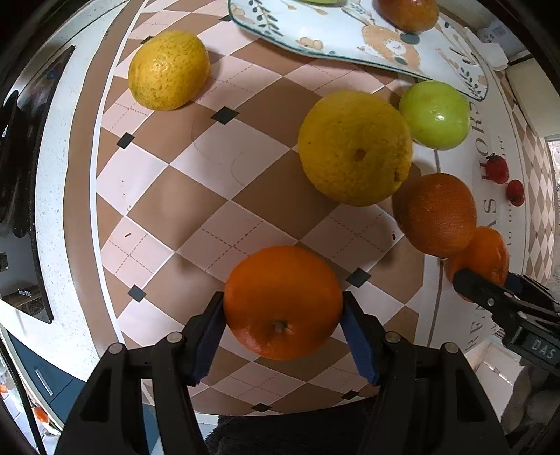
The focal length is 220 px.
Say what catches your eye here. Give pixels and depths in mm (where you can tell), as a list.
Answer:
- checkered tablecloth (196, 195): 127 mm
- green apple (434, 114): 86 mm
- reddish fruit (407, 13)
- large lemon (355, 147): 74 mm

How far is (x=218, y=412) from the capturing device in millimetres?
144

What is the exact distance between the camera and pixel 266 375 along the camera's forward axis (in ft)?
0.464

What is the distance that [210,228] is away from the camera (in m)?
0.130

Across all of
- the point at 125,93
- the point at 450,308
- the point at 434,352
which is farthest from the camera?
the point at 450,308

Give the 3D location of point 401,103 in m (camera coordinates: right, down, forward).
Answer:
(0.076, -0.086, 0.100)

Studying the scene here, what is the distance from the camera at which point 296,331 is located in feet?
0.278

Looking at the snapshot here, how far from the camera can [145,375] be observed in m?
0.055

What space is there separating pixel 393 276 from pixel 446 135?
104mm

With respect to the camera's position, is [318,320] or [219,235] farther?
[219,235]

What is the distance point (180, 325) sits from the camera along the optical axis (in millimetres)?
135

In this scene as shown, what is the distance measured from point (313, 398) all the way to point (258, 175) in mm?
183

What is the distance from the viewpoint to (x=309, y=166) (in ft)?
0.286

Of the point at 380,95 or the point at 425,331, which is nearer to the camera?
the point at 380,95

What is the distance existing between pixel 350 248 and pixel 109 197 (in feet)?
0.598

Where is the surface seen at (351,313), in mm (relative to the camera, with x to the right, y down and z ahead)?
(32, 35, 92)

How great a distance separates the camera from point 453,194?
0.087 meters

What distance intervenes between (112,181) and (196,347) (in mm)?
142
